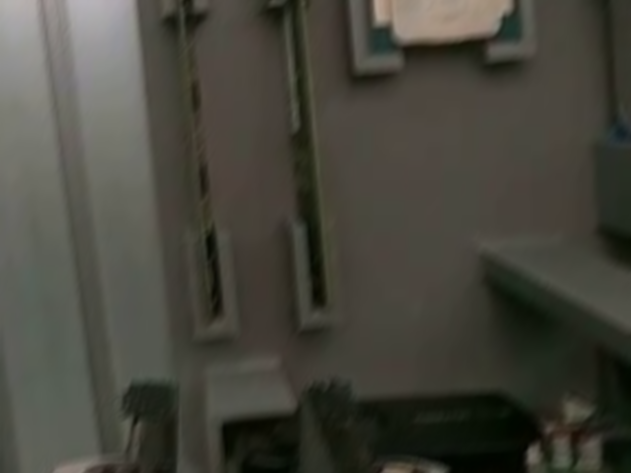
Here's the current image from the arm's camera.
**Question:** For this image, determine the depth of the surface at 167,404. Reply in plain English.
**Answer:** I'd say 141 mm.

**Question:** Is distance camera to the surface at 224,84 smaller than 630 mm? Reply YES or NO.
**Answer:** YES

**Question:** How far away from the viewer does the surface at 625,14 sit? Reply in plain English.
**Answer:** The surface at 625,14 sits about 306 mm away.

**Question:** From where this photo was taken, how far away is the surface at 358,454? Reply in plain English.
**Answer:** It's about 124 mm away.

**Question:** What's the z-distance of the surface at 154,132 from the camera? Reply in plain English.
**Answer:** About 308 mm.

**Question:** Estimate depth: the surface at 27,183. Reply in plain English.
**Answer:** Maybe 308 mm.

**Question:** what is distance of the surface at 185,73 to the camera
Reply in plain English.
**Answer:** About 280 mm from the camera.

